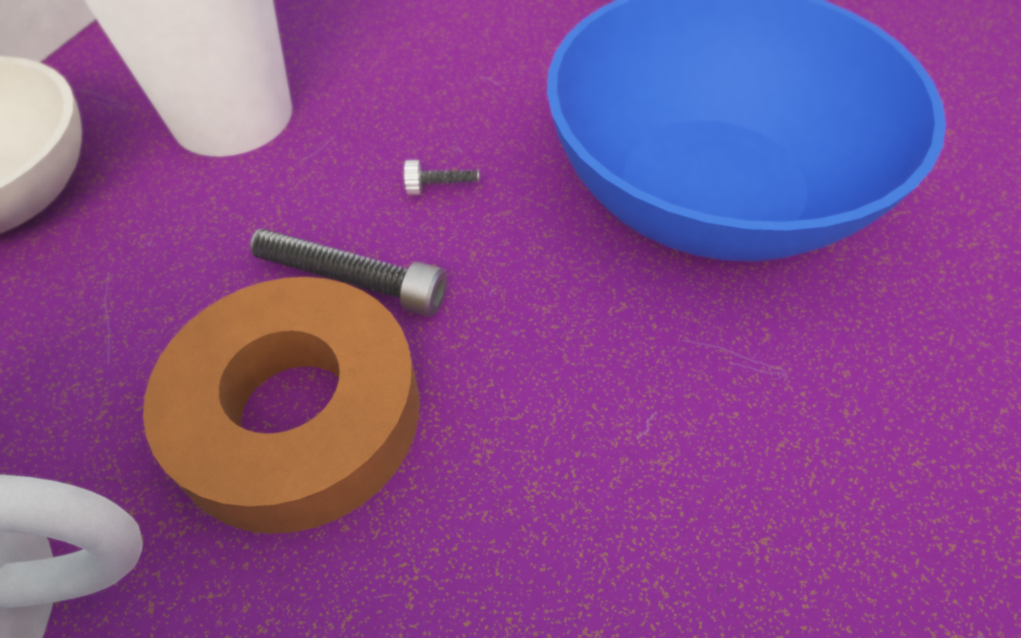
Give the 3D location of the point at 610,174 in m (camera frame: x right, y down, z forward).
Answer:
(0.028, -0.040, 0.207)

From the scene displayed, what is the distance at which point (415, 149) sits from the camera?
10.96 inches

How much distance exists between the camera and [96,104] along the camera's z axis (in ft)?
0.975

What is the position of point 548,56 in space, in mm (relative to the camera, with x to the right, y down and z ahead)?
(16, -110, 311)

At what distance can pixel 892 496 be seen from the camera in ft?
0.643

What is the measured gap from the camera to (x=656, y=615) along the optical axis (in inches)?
7.06

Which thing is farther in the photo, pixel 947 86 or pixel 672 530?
pixel 947 86

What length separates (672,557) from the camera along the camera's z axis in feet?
0.615

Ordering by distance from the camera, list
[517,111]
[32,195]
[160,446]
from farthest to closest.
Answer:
[517,111] > [32,195] > [160,446]

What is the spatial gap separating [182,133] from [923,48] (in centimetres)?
29.9

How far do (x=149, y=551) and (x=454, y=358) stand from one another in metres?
0.096

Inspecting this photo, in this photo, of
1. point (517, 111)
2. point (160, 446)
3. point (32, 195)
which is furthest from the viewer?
point (517, 111)

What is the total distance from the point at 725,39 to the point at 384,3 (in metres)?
0.156

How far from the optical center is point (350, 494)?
0.189 metres

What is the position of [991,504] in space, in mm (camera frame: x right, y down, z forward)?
(126, 49, 194)

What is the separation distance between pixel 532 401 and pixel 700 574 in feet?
0.212

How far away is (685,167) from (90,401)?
8.16 inches

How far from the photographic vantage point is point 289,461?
0.184 metres

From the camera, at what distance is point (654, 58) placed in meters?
0.272

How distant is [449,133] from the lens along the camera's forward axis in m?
0.283

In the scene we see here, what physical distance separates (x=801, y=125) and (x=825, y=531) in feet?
0.484
